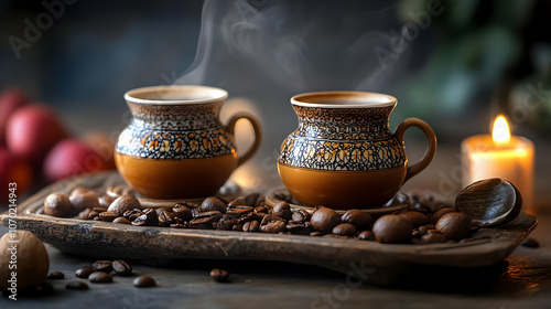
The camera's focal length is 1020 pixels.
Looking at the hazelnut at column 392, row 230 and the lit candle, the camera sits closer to the hazelnut.
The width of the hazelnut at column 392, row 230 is 0.02 meters.
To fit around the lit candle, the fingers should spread 0.05 meters.
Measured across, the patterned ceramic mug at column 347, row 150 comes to 0.10 meters.
